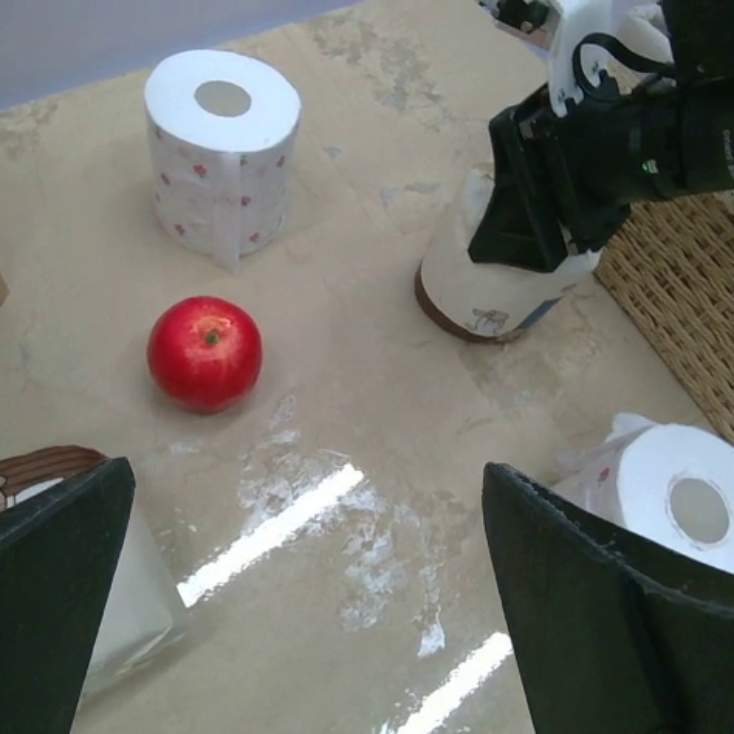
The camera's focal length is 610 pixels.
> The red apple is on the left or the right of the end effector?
left
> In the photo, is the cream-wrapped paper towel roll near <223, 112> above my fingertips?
yes
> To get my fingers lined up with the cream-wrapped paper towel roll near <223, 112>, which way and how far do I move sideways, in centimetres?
left: 7.1 centimetres
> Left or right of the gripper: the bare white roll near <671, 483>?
right
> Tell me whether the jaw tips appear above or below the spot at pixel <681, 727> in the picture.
above
